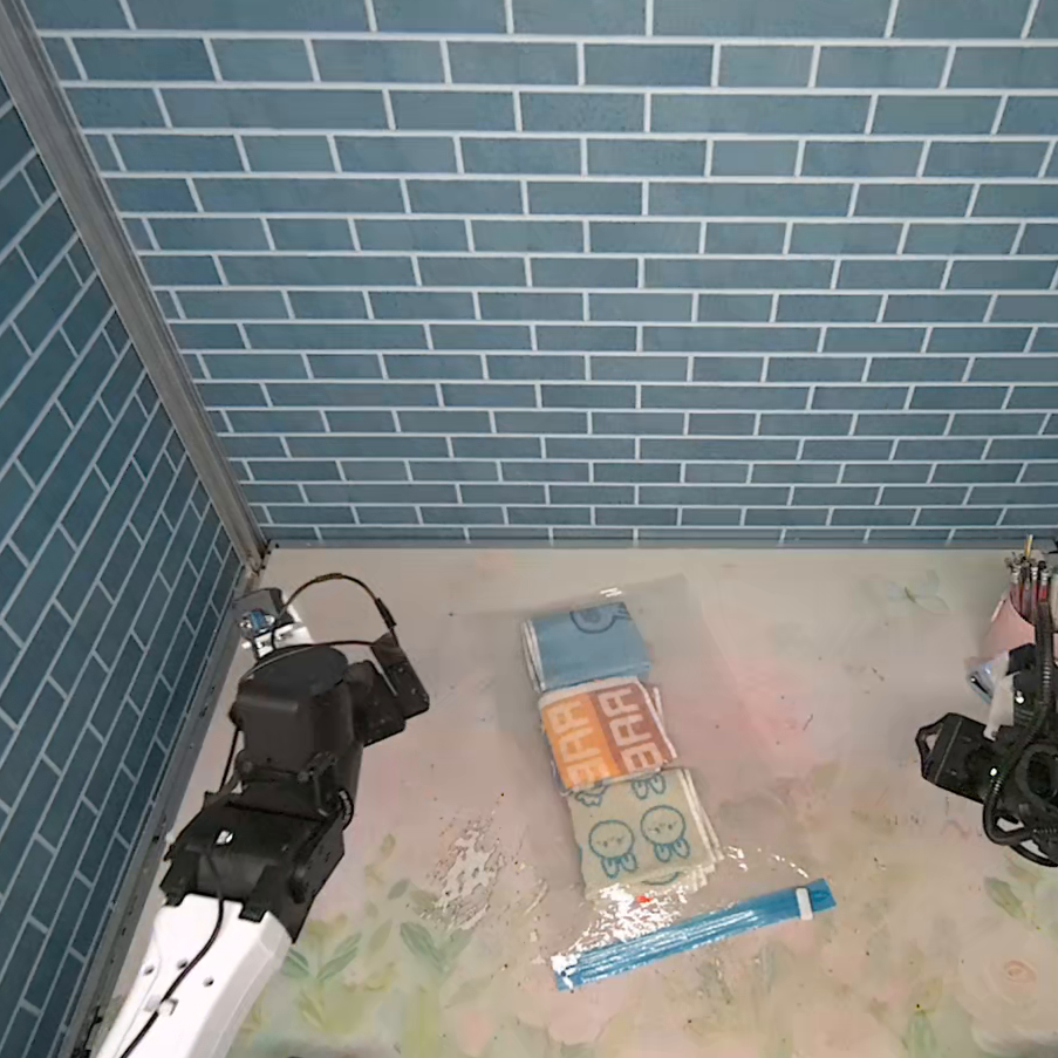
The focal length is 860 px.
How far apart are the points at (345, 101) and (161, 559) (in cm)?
56.2
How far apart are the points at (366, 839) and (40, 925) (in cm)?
30.5
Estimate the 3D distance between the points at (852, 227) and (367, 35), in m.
0.51
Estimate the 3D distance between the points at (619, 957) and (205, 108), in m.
0.92
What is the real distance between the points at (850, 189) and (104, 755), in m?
0.99
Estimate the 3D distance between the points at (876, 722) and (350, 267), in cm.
80.6
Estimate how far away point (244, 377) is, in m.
1.06
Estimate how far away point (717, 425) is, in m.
1.11
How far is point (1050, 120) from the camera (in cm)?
84.0
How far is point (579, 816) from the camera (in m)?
0.95
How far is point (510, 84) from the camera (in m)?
0.81
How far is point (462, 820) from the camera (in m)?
0.96
